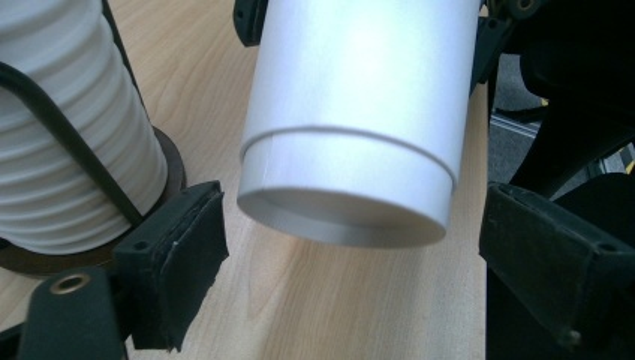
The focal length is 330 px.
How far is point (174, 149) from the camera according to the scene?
0.210 metres

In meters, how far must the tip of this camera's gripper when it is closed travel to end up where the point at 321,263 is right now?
0.091

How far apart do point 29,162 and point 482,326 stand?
0.229 metres

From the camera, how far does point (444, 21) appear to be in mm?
79

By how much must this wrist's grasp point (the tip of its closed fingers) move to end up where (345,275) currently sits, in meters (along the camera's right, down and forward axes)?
(0.007, 0.049, 0.078)

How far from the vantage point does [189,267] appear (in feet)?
0.247

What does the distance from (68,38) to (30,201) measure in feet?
0.224

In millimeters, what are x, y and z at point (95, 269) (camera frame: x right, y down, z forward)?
(-44, 18, 64)

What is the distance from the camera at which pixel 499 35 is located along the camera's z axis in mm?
116

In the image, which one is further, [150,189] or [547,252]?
[150,189]

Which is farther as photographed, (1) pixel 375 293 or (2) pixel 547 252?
(1) pixel 375 293

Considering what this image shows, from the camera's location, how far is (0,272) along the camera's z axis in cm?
16.6

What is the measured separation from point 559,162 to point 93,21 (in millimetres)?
509

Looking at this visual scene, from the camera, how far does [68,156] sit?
0.121 m

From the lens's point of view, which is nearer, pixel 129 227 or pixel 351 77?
pixel 351 77

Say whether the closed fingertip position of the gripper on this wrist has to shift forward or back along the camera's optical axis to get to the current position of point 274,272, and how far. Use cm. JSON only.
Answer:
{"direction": "forward", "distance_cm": 7.4}

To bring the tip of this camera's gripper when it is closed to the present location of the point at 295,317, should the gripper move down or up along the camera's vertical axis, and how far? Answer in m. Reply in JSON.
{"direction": "down", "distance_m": 0.067}

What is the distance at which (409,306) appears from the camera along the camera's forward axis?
0.187m

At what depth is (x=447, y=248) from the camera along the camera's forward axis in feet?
0.692

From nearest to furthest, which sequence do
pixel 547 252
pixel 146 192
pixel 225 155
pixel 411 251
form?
1. pixel 547 252
2. pixel 146 192
3. pixel 411 251
4. pixel 225 155

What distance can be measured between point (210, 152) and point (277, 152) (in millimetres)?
166

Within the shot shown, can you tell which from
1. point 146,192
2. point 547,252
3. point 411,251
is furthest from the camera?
point 411,251

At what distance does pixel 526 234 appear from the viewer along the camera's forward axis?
7.6 cm

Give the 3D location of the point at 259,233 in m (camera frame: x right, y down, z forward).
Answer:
(-0.035, 0.032, 0.199)

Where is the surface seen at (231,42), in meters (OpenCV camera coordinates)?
(-0.079, -0.126, 0.296)

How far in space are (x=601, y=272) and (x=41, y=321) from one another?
0.098 meters
